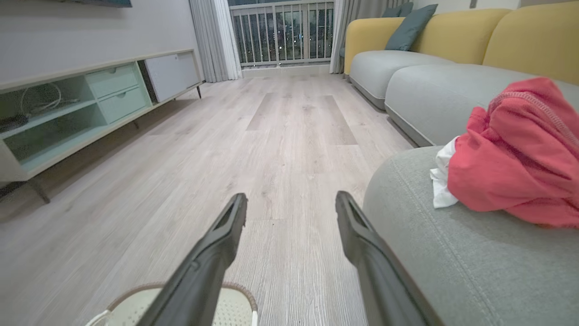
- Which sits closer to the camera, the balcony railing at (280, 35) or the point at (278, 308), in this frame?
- Comparing the balcony railing at (280, 35) with the point at (278, 308), the nearer to the camera is the point at (278, 308).
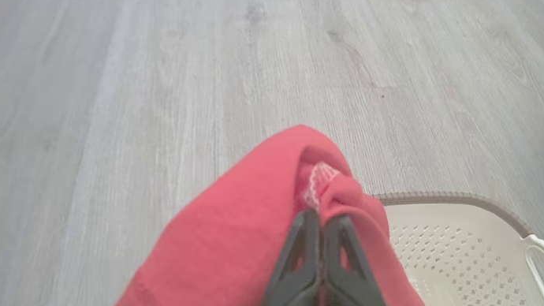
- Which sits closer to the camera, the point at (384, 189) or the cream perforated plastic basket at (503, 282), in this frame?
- Comparing the point at (384, 189) with the cream perforated plastic basket at (503, 282), the nearer to the camera is the cream perforated plastic basket at (503, 282).
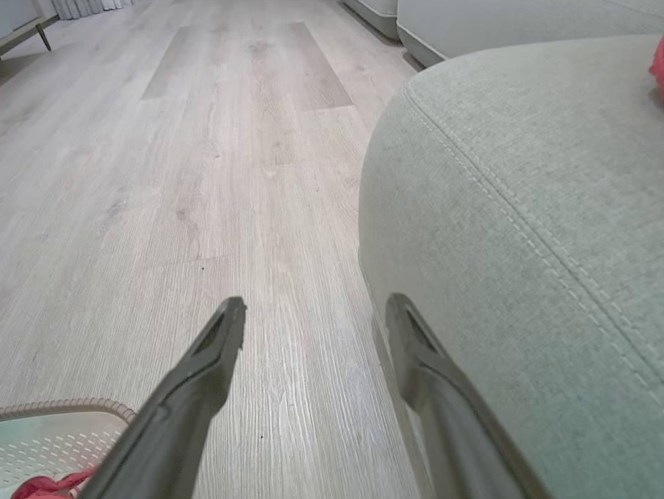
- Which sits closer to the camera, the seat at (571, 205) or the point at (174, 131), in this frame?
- Comparing the seat at (571, 205) with the point at (174, 131), the nearer to the camera is the seat at (571, 205).
